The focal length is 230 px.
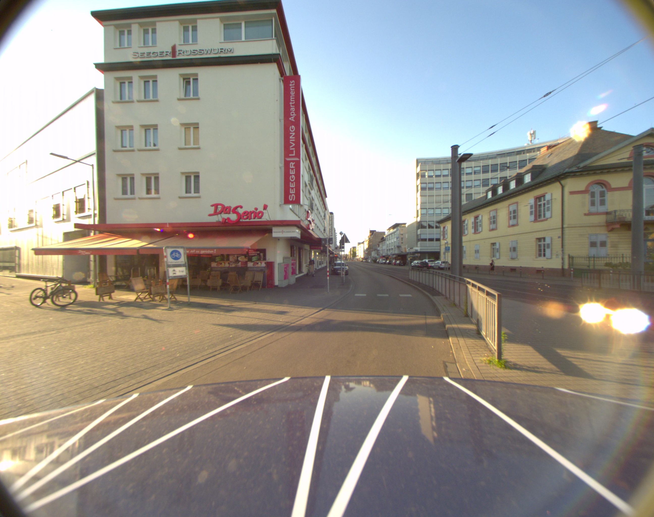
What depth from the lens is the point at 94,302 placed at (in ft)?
32.5

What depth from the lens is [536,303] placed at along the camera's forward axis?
8.34 meters

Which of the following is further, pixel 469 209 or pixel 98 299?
pixel 469 209

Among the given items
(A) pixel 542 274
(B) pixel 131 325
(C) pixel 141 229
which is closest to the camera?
(B) pixel 131 325

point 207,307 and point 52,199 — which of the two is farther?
point 52,199

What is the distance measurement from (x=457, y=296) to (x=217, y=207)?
10.9 m

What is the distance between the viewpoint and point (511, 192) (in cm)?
2607

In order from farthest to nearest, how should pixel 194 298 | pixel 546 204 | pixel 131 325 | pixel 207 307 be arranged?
pixel 546 204
pixel 194 298
pixel 207 307
pixel 131 325

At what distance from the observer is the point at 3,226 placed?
23.1 m

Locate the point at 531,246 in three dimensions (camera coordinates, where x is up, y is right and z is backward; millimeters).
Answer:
(1491, 20959, -23708)

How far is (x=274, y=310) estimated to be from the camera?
7.92m

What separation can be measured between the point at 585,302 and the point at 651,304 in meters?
2.14

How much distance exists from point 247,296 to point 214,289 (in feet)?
7.48

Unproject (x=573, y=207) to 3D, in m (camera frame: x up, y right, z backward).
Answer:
(4.53, 20.91, -19.58)

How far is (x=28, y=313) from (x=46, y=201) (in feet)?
52.4

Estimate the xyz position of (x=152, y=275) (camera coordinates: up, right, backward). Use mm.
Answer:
(-861, -10486, -13682)

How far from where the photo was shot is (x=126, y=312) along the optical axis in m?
7.89

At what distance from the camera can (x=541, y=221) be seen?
22.5 metres

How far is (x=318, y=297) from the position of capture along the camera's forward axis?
34.5ft

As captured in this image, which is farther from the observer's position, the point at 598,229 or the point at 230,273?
the point at 598,229

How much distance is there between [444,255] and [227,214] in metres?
42.6

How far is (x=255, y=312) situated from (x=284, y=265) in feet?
18.4

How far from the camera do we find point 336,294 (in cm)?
1127
